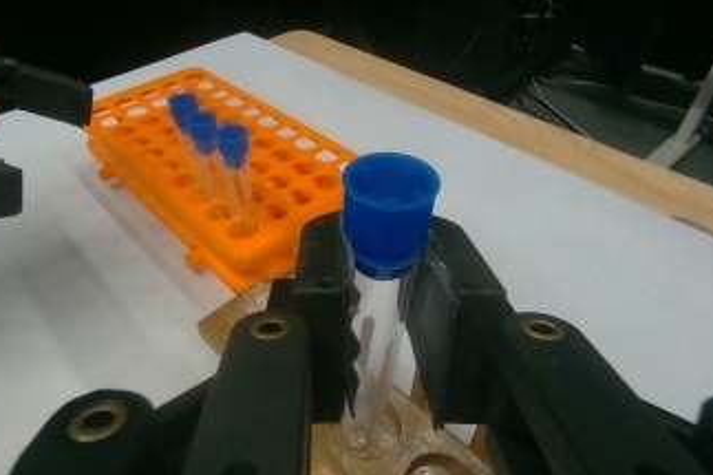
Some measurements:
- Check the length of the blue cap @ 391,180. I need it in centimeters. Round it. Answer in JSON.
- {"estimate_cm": 2}
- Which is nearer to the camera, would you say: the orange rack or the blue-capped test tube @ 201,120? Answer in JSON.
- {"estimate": "blue-capped test tube"}
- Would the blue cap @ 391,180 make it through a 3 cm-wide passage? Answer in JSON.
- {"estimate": true}
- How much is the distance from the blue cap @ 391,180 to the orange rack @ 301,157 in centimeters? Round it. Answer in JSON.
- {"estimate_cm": 27}
